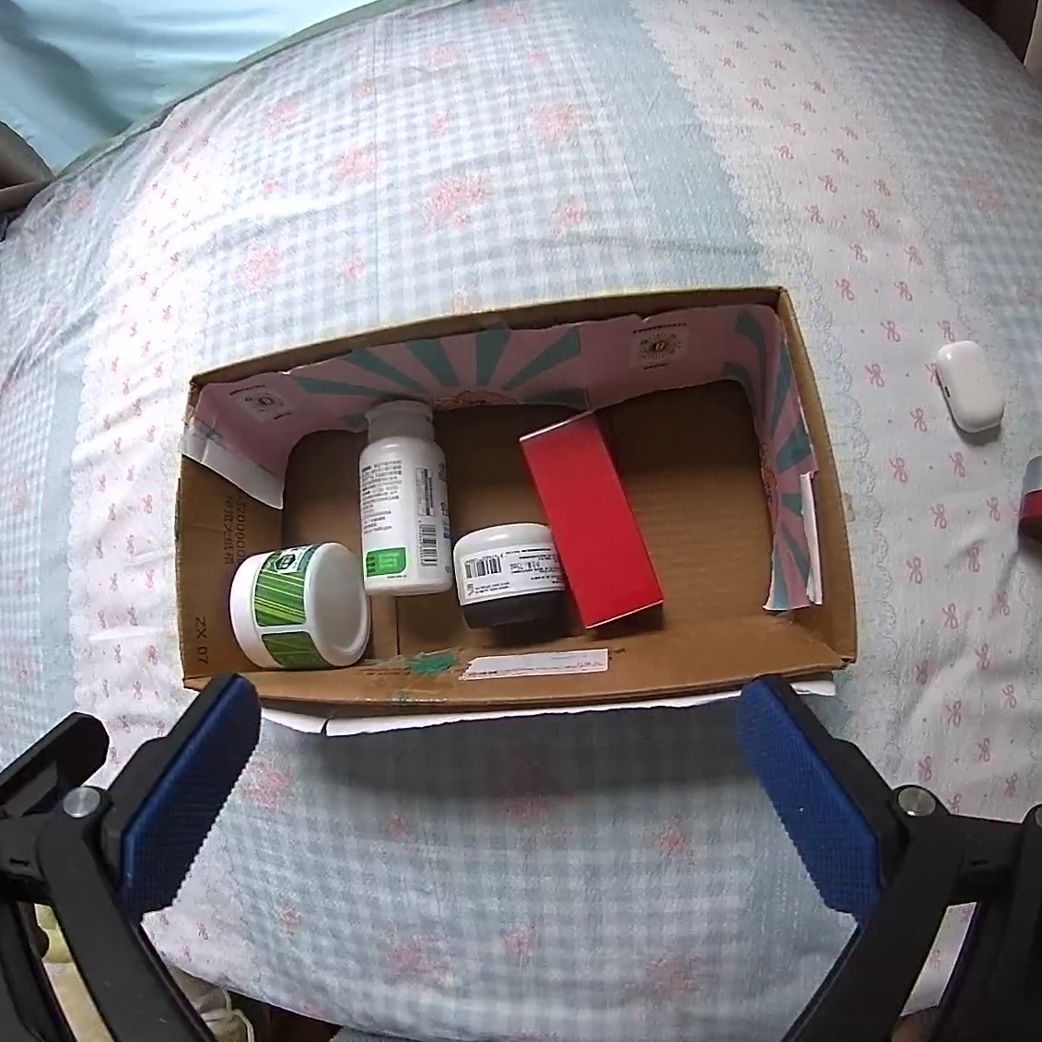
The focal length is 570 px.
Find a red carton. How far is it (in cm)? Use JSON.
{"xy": [588, 516], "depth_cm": 27.6}
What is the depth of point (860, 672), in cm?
26.3
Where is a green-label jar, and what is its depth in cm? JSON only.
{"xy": [298, 594], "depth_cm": 27.3}
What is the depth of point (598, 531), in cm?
27.4
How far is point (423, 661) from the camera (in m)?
0.28
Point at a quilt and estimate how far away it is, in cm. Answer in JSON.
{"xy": [496, 166], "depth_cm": 36.4}
